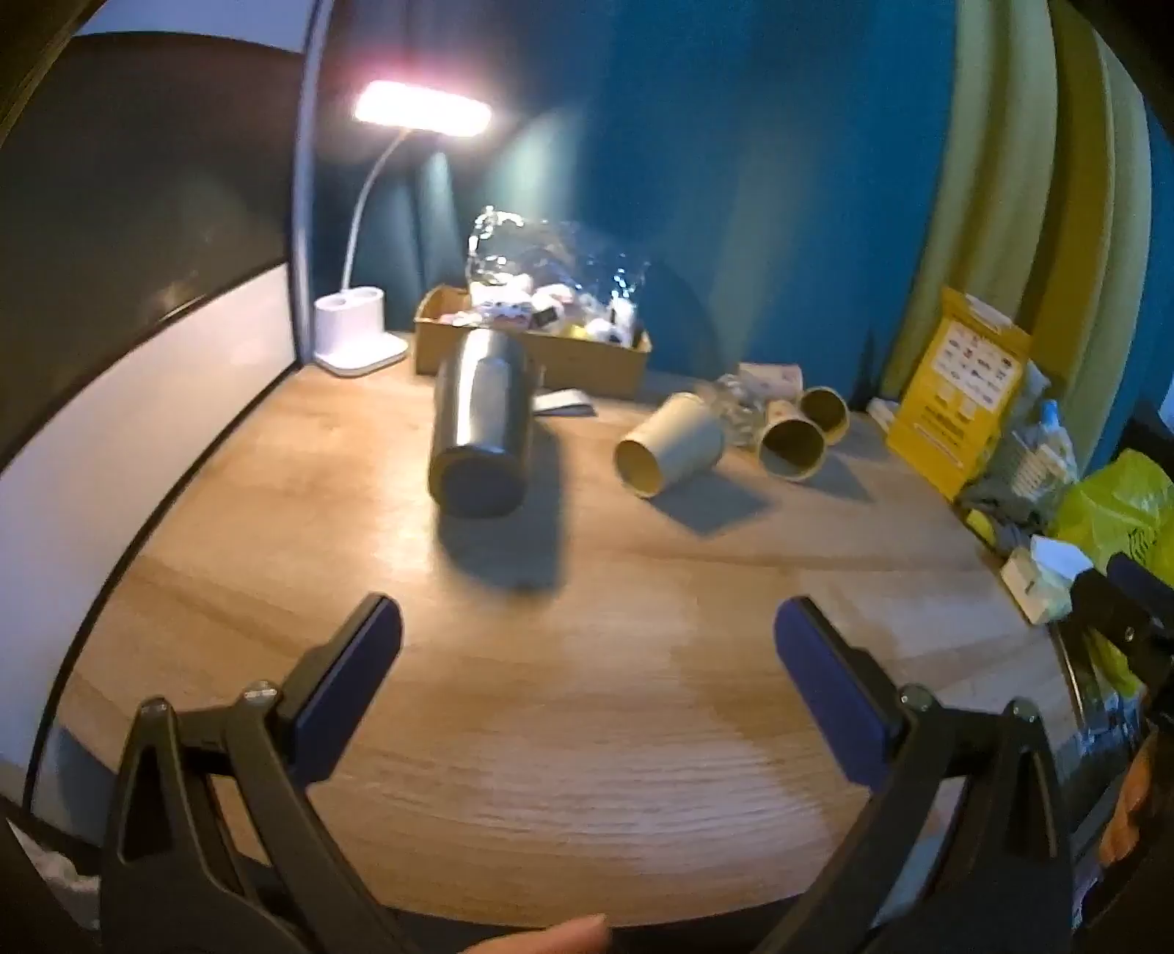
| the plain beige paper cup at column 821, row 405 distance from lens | 51.5 centimeters |
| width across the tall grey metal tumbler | 6.8 centimeters |
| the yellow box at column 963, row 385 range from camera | 42.7 centimeters |
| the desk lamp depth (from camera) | 45.0 centimeters |
